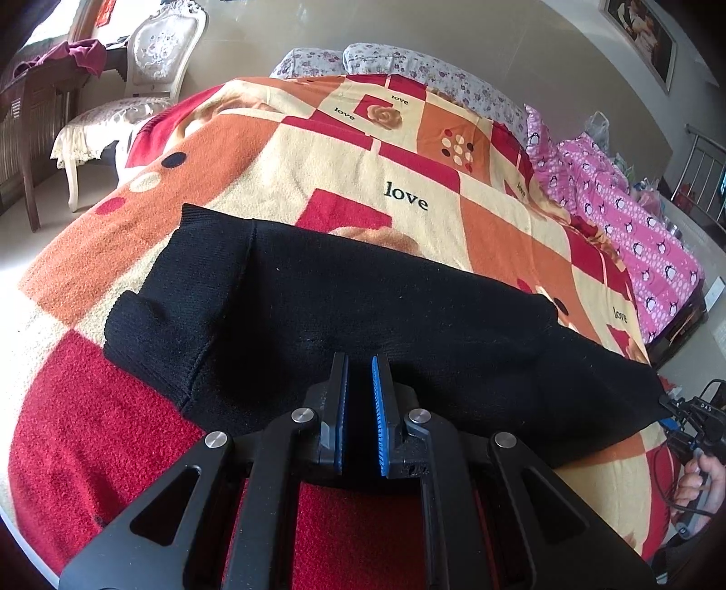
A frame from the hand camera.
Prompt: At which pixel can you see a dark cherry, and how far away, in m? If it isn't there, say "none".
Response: none

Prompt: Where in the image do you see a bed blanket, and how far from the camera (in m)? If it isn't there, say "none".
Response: x=409, y=182, 0.322 m

